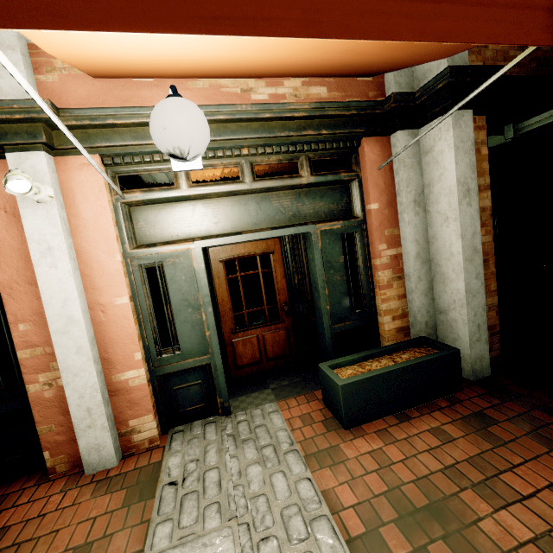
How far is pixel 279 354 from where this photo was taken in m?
4.66

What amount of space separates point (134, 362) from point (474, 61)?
201 inches

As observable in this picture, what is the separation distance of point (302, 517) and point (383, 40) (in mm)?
2887

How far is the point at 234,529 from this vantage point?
1952 millimetres

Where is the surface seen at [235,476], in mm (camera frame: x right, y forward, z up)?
(-357, 2408, -1742)

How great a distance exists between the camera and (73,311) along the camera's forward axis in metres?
2.61

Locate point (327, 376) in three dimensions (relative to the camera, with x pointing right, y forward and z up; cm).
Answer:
(53, 292, -105)

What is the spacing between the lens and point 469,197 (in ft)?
10.2

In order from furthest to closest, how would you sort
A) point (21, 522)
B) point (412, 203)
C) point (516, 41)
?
point (412, 203)
point (21, 522)
point (516, 41)

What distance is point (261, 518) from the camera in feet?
6.57

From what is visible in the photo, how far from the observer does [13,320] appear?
2629mm

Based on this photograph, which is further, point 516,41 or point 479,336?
point 479,336

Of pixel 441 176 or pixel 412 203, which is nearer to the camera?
pixel 441 176

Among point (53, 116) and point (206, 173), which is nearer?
point (53, 116)

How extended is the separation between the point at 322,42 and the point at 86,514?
4.02 meters

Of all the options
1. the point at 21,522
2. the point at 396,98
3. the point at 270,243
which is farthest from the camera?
the point at 270,243

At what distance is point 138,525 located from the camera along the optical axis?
6.96 ft

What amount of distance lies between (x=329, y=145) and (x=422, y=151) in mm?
1164

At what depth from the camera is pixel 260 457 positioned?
102 inches

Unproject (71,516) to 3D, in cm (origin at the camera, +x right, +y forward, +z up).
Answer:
(-170, 229, -199)

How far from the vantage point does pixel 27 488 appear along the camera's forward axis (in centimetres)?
269

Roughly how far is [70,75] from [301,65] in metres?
2.17

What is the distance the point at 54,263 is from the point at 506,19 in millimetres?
3624
